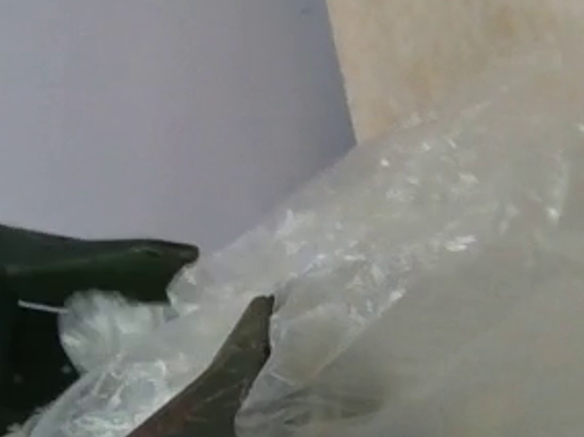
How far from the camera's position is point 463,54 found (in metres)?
0.49

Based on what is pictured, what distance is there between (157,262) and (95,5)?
0.52 metres

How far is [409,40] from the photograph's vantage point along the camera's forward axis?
1.828 feet

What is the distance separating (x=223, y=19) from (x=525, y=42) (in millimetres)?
349

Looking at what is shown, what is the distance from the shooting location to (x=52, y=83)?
693mm

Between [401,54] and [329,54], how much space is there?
7.34 inches

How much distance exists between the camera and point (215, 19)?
2.371 ft

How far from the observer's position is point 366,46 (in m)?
0.63

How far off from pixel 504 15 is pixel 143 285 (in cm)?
28.3

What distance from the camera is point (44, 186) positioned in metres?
0.70

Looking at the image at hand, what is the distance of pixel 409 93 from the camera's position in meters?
0.58

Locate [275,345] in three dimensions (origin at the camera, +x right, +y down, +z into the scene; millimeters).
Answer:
(-2, 17, 118)

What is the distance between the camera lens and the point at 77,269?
228 mm

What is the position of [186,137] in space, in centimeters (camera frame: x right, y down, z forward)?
(-8.5, -6.7, 72.8)

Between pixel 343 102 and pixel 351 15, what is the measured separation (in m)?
0.13

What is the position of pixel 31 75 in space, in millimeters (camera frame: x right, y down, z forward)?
(-200, -111, 688)

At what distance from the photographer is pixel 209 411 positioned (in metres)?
0.10
